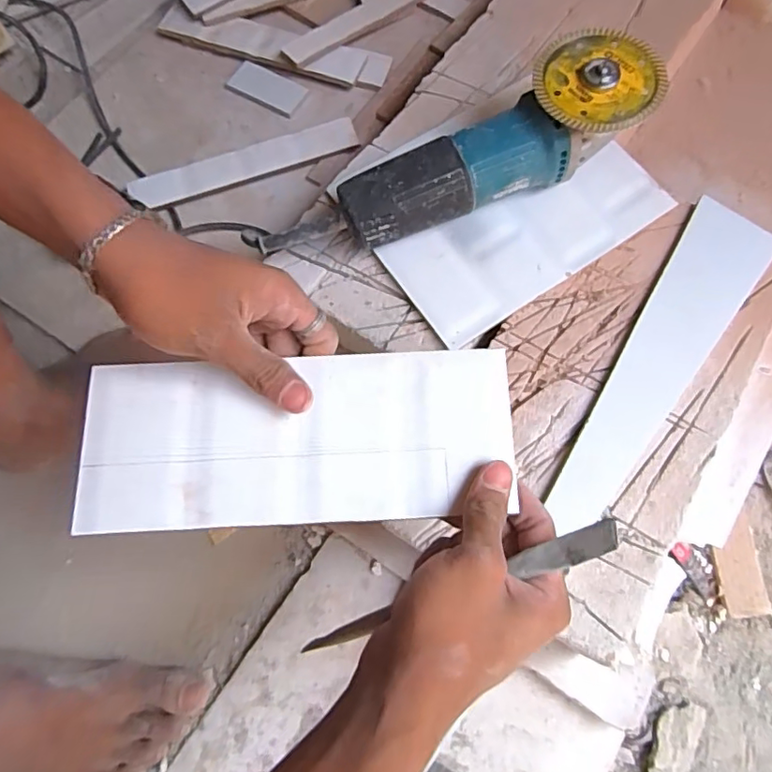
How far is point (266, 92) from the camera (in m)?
0.64
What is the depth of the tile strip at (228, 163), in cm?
59.8
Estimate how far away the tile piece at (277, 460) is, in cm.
32.2
